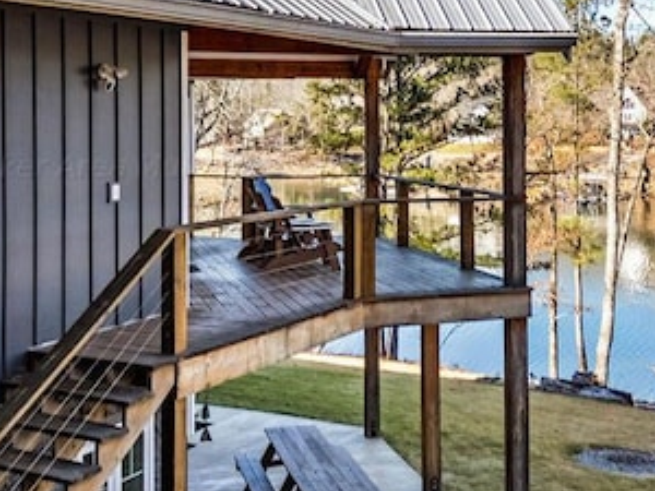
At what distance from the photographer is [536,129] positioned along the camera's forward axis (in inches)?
860

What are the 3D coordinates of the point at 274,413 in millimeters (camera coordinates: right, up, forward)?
(-643, -2050, 11883)

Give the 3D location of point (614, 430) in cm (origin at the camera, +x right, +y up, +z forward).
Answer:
(369, -237, 1215)

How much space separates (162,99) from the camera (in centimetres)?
669

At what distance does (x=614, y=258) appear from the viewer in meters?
18.4

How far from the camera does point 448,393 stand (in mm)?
13638

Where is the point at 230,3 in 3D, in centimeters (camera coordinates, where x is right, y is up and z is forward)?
(-61, 153, 589)

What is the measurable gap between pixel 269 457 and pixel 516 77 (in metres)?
4.26

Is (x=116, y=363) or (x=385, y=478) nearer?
(x=116, y=363)

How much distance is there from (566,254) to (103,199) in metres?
17.1

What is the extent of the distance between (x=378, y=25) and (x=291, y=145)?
17099 millimetres

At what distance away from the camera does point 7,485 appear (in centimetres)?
528

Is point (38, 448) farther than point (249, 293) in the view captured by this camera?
No

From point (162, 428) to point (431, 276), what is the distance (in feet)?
10.6

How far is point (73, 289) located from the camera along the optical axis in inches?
243

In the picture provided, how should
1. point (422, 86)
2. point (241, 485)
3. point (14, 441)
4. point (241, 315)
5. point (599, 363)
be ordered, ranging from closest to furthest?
point (14, 441), point (241, 315), point (241, 485), point (599, 363), point (422, 86)

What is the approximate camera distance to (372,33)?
270 inches

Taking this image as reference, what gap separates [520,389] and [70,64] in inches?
171

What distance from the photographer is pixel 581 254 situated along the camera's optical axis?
21.3 metres

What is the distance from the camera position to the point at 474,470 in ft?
32.9

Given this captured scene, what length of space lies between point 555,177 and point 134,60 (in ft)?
53.7

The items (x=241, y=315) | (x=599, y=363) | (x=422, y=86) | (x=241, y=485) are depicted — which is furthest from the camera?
(x=422, y=86)

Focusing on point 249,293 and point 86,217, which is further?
point 249,293
